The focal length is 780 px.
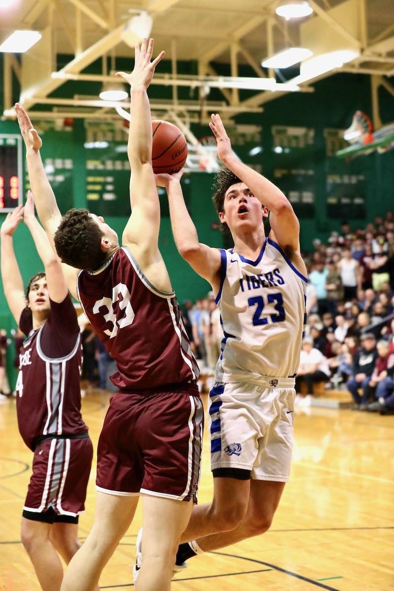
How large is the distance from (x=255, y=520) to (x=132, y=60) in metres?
19.2

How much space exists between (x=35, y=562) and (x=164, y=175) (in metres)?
1.89

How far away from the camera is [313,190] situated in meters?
22.8

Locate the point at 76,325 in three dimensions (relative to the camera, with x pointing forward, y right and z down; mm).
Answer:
(3910, -602, 150)

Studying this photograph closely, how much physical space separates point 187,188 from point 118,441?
62.9 ft

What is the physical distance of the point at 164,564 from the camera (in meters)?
2.82

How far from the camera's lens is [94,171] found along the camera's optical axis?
68.6ft

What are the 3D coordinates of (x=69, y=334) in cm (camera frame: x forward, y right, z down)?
(388, -63, 19)

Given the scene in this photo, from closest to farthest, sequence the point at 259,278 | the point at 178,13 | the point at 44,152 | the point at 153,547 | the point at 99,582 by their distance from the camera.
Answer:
1. the point at 153,547
2. the point at 259,278
3. the point at 99,582
4. the point at 178,13
5. the point at 44,152

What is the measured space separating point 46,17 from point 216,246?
7.70 m

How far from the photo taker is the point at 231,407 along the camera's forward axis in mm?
3686

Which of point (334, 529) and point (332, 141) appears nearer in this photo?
point (334, 529)

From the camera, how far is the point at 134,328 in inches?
119

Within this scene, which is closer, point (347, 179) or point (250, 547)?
point (250, 547)

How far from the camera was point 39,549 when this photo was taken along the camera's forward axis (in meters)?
3.65

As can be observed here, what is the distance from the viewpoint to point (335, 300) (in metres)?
17.7

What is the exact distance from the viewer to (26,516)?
146 inches

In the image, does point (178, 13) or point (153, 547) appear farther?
point (178, 13)

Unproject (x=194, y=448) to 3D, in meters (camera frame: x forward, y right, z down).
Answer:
(3.01, -0.01, 0.59)

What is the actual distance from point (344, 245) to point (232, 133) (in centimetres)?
448

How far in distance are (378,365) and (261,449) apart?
977 centimetres

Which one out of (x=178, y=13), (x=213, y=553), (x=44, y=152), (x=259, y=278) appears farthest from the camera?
(x=44, y=152)

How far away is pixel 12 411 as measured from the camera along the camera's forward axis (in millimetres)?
15438
